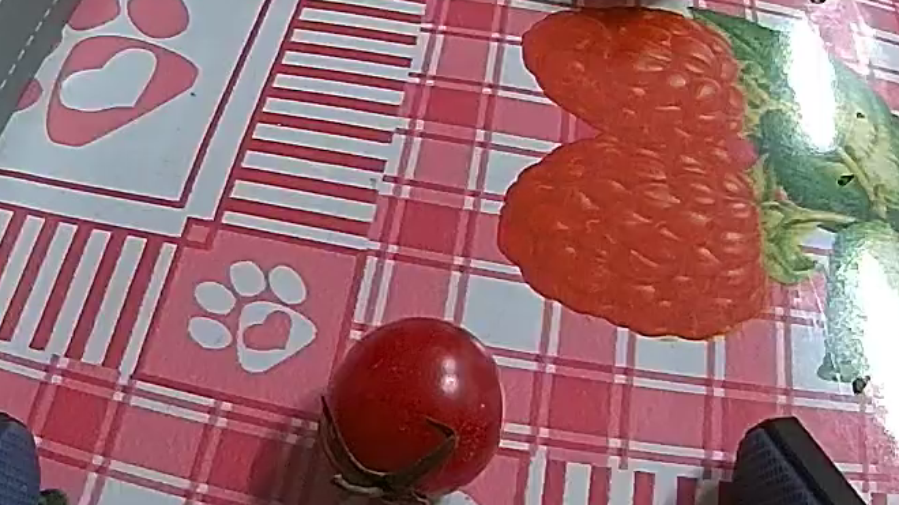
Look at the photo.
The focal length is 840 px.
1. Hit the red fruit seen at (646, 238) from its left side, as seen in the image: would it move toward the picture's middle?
no
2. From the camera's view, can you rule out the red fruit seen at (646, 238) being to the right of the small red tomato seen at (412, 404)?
no
